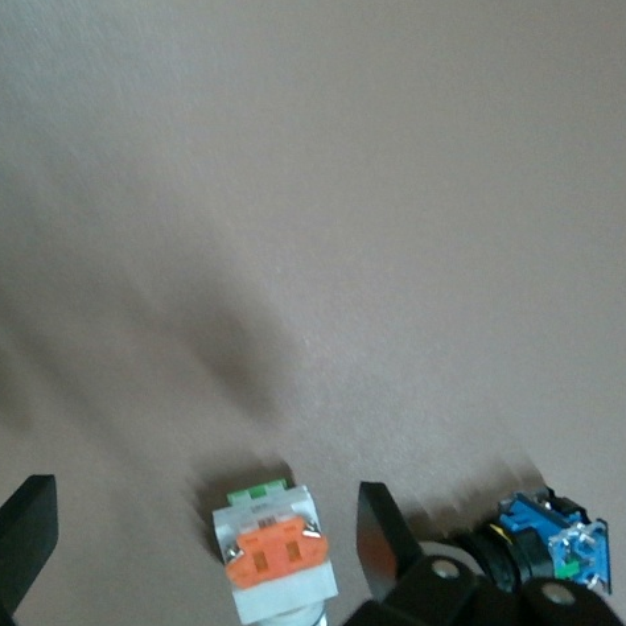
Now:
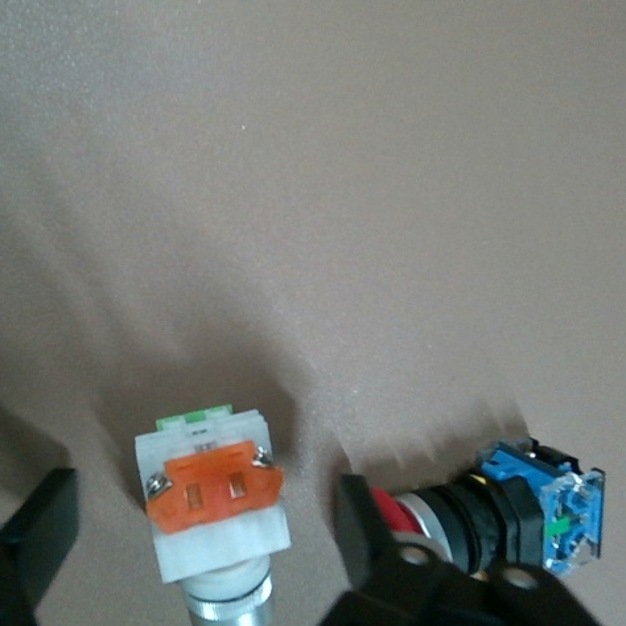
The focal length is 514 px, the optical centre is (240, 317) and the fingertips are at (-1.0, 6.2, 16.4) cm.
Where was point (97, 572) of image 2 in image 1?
[191, 614]
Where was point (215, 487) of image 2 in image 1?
[276, 553]
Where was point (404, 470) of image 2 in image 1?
[434, 521]
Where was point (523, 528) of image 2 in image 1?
[535, 573]
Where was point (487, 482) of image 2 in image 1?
[504, 533]
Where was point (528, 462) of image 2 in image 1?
[542, 513]
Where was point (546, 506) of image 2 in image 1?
[555, 554]
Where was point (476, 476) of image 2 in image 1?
[494, 526]
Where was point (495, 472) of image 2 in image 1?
[510, 523]
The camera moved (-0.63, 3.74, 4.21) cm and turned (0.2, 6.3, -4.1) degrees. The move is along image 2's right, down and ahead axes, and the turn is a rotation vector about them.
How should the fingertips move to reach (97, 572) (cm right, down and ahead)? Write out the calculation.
Same point in image 1: (191, 614)
Lens distortion: small
Without the rotation = (191, 614) rotated by (-0.2, -6.3, 4.1) degrees = (111, 616)
Shift in y = 616 - 572 = 44 px
Pixels from centre = 616 - 317 = 299 px
Depth = (focal length * move down - pixels from centre * move ahead) / shift = (514 * 3.74 - 299 * 4.21) / 44 = (1922.36 - 1258.79) / 44 = 663.57 / 44 = 15.1 cm
Right of the camera = (x - centre x) * depth / focal length = (97 - 240) * 15.1 / 514 = -4.2 cm
Down from the camera = (y - centre y) * depth / focal length = (572 - 317) * 15.1 / 514 = 7.5 cm
From the fingertips = (right, down, depth) - fingertips = (-4.2, 7.5, 15.1) - (-1.0, 6.2, 16.4) = (-3.2, 1.3, -1.3) cm
Between the fingers? maybe
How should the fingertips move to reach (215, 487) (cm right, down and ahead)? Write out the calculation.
Same point in image 1: (276, 553)
Lens distortion: small
Without the rotation = (276, 553) rotated by (-0.2, -6.3, 4.1) degrees = (202, 555)
Shift in y = 555 - 487 = 68 px
Pixels from centre = 555 - 317 = 238 px
Depth = (focal length * move down - pixels from centre * move ahead) / shift = (514 * 3.74 - 238 * 4.21) / 68 = (1922.36 - 1001.98) / 68 = 920.38 / 68 = 13.5 cm
Right of the camera = (x - centre x) * depth / focal length = (215 - 240) * 13.5 / 514 = -0.7 cm
Down from the camera = (y - centre y) * depth / focal length = (487 - 317) * 13.5 / 514 = 4.5 cm
From the fingertips = (right, down, depth) - fingertips = (-0.7, 4.5, 13.5) - (-1.0, 6.2, 16.4) = (0.3, -1.7, -2.9) cm
Between the fingers? no
